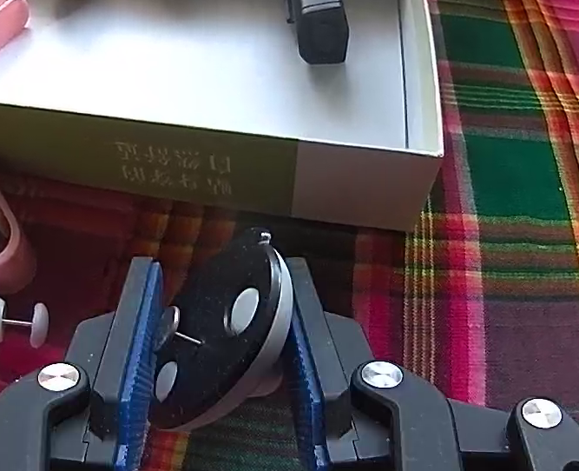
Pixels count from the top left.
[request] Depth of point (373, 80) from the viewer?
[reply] 192 millimeters
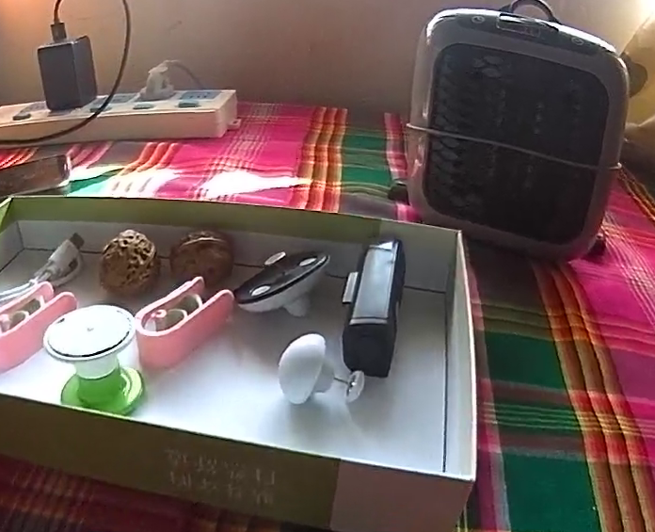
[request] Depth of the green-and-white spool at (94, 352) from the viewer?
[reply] 180 millimeters
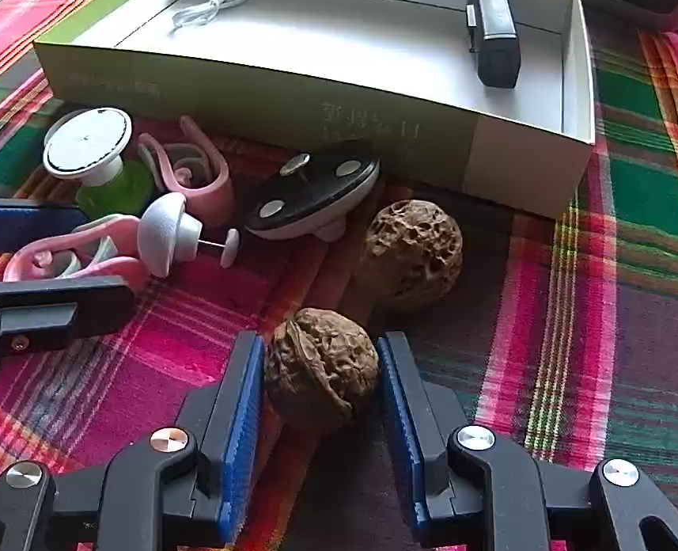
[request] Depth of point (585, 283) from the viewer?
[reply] 144 millimeters
